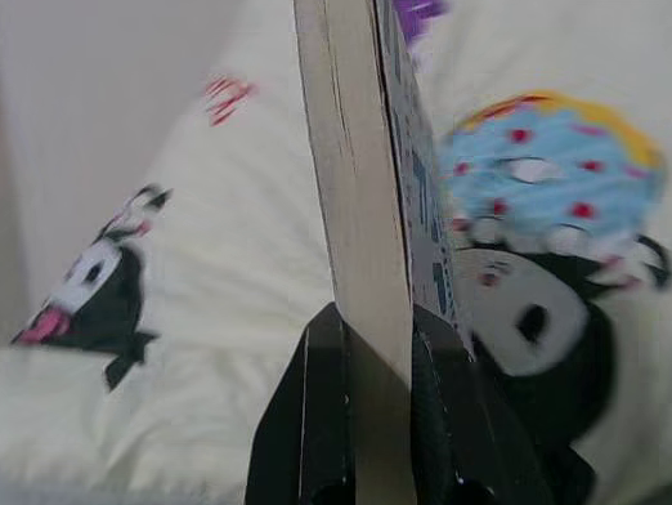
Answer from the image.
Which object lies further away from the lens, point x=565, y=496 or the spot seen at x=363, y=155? Point x=565, y=496
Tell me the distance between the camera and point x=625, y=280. ~31.5 cm
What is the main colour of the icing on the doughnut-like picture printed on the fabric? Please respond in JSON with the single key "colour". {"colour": "light blue"}
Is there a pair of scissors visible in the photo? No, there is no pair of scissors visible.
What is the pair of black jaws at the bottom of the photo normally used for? Gripping and holding objects.
